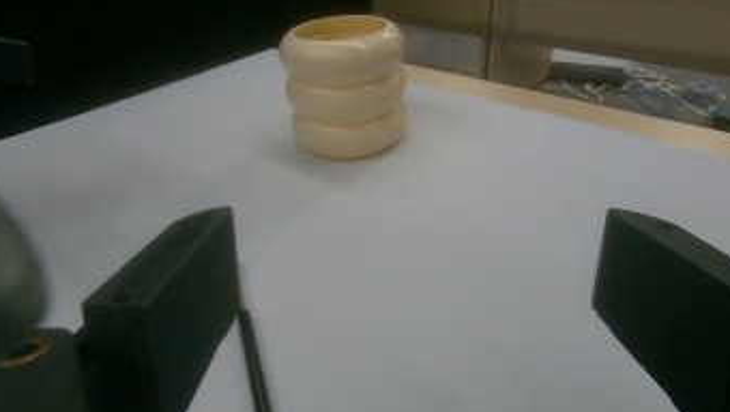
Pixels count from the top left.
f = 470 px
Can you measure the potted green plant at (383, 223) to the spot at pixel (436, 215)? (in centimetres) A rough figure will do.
not visible
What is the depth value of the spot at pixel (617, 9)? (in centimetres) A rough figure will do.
approximately 155 cm
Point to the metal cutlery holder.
not in view
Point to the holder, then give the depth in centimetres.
(344, 84), 36 cm
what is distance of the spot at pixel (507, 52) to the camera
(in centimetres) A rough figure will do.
approximately 197 cm
